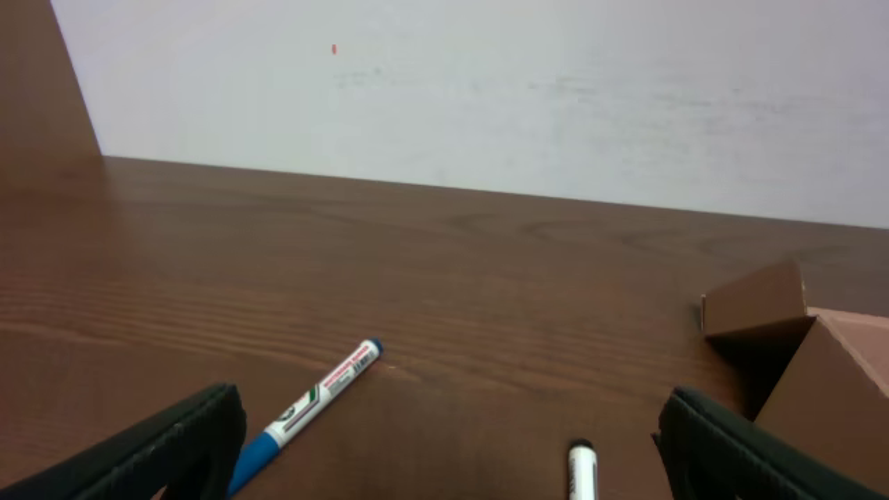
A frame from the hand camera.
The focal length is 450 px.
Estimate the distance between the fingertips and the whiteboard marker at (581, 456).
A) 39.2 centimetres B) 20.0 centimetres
B)
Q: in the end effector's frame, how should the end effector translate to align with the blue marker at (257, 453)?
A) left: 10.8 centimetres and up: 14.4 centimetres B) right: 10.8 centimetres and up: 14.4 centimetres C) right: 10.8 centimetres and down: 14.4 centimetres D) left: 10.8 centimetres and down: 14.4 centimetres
D)
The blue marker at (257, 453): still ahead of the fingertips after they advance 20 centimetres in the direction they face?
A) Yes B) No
B)
